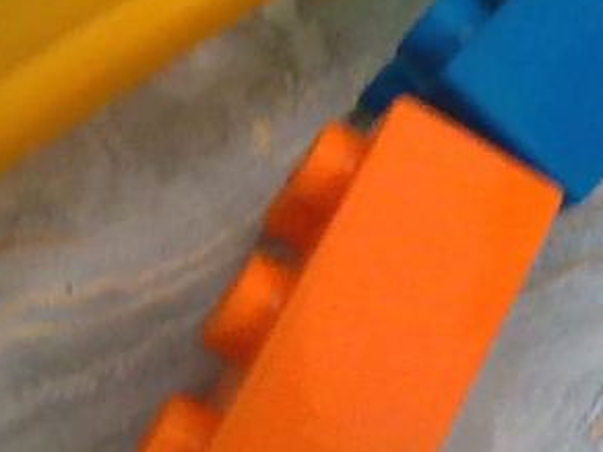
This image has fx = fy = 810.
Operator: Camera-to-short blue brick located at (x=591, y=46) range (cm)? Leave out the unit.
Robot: 8.5
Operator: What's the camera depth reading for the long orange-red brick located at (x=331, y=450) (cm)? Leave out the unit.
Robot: 7.2
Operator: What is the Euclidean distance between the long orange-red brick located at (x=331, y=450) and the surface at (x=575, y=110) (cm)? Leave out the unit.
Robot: 4.2
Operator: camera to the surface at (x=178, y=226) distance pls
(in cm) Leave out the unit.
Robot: 10.5
